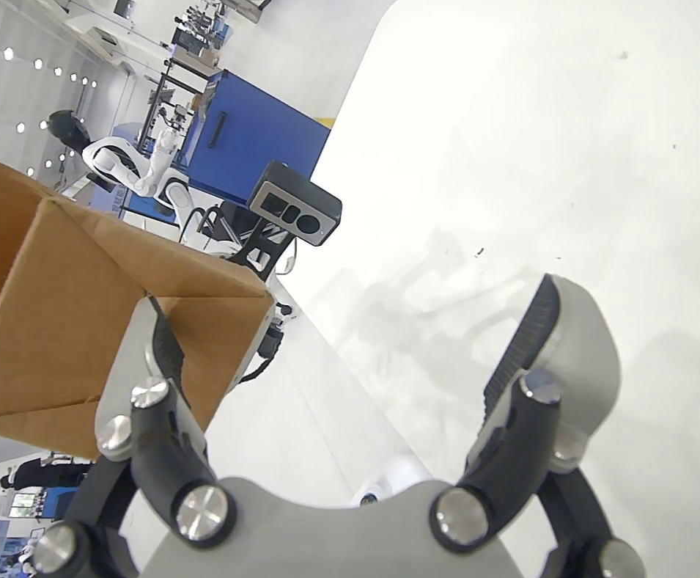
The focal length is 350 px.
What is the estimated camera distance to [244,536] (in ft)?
0.181

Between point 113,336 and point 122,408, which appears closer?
point 122,408

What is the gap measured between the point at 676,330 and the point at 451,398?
0.177 metres

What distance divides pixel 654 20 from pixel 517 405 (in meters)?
0.405

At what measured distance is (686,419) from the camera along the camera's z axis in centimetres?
21.9

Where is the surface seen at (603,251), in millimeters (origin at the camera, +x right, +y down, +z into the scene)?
(196, -28, 282)

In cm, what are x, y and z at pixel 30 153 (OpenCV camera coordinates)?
(-499.1, -211.7, 492.9)

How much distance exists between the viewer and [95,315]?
4.60 inches

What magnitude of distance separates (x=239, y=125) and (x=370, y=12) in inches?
68.41

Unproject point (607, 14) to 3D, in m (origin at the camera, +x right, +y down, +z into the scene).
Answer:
(0.246, -0.260, 0.328)

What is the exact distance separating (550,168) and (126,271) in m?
0.357

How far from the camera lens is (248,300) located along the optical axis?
0.445 ft

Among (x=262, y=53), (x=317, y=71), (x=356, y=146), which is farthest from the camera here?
(x=262, y=53)

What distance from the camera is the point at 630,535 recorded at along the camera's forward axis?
0.734 feet

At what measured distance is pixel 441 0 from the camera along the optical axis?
540 mm

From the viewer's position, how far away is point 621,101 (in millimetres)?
300

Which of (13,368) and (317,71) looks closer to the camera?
(13,368)

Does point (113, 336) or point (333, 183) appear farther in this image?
point (333, 183)

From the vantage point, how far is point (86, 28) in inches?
179.87

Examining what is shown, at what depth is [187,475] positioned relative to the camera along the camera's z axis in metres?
0.065

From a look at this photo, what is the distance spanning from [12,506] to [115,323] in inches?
235.52

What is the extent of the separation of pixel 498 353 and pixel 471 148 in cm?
23.6

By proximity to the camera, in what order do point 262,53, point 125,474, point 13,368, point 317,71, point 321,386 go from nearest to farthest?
1. point 125,474
2. point 13,368
3. point 321,386
4. point 317,71
5. point 262,53
